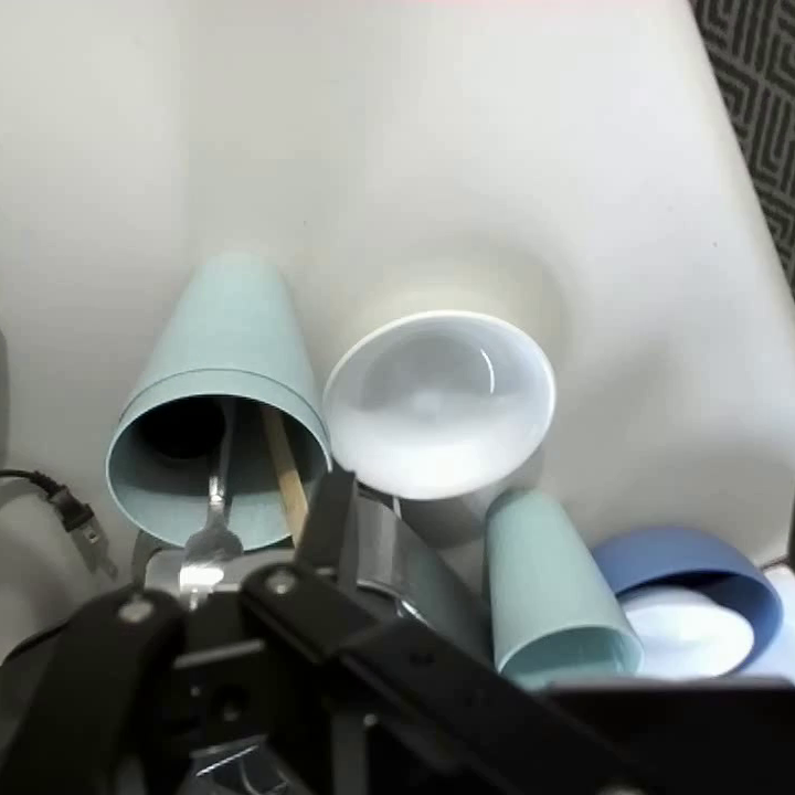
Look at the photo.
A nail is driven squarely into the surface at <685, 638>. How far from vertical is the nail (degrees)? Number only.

13

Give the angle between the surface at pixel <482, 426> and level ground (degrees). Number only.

25

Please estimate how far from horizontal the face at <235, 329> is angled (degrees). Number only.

80

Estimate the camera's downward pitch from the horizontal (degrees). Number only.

53

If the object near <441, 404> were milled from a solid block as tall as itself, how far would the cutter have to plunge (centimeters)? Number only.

2.4

